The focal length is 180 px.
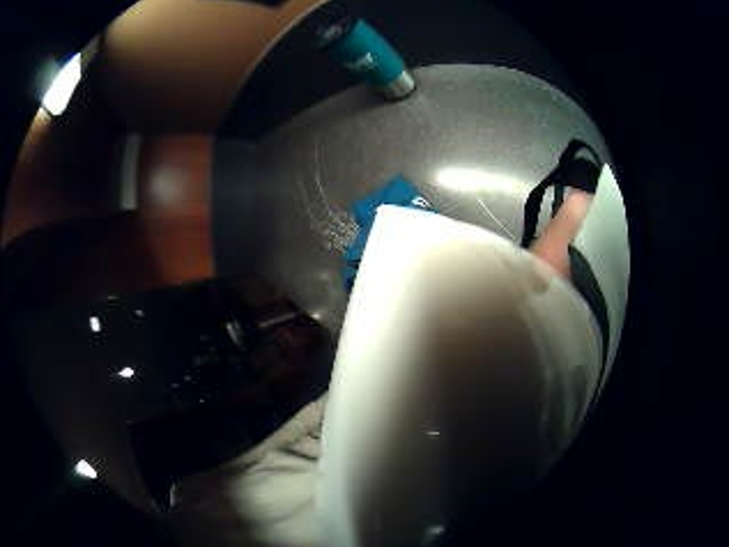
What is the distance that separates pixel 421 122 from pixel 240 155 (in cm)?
76.5

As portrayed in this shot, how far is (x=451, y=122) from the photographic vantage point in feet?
0.733

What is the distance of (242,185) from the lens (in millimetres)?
623

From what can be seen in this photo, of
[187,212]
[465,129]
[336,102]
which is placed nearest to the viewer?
[465,129]

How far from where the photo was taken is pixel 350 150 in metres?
0.350

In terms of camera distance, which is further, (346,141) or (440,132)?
(346,141)

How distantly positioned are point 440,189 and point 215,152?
85.0cm

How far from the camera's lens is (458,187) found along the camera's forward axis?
25.5cm

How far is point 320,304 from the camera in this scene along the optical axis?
20.41 inches

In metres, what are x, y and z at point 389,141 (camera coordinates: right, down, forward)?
(0.061, -0.253, 0.296)

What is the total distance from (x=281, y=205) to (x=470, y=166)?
0.560 m

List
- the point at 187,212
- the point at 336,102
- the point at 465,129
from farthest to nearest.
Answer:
the point at 187,212
the point at 336,102
the point at 465,129

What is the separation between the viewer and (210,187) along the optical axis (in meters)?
0.518

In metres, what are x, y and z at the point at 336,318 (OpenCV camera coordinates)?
(-0.073, 0.125, 0.485)

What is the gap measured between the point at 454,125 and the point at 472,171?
0.277ft

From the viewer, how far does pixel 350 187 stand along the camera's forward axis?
0.375 metres

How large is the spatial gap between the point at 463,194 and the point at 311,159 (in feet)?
1.302

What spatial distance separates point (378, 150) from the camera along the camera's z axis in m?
0.314

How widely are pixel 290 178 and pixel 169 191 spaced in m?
0.545

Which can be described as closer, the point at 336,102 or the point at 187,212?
the point at 336,102

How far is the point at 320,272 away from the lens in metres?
0.492

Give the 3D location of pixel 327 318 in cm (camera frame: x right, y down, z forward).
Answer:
(-10.4, 13.4, 51.1)

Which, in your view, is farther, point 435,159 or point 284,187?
point 284,187
